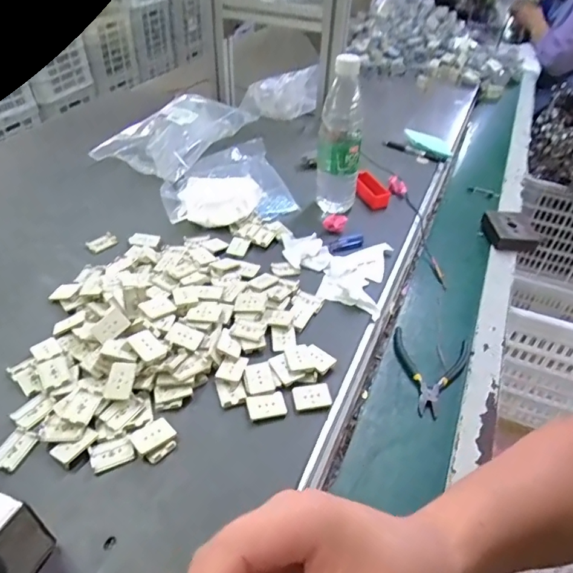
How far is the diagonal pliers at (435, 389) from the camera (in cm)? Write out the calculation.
Edge pixels: (396, 327), (435, 419)
Real size parallel to the image plane ~ 11.9 cm
Size in pixels = sqrt((435 - 396)**2 + (419 - 327)**2) = 100 px
Focal length ~ 470 px
Depth = focal length * real size / size in pixels = 470 * 11.9 / 100 = 55.9 cm
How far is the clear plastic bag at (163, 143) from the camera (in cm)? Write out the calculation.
Edge pixels: (89, 155), (256, 117)
Real size parallel to the image plane ~ 31.5 cm
Size in pixels = sqrt((256 - 89)**2 + (155 - 117)**2) = 171 px
Depth = focal length * real size / size in pixels = 470 * 31.5 / 171 = 86.6 cm
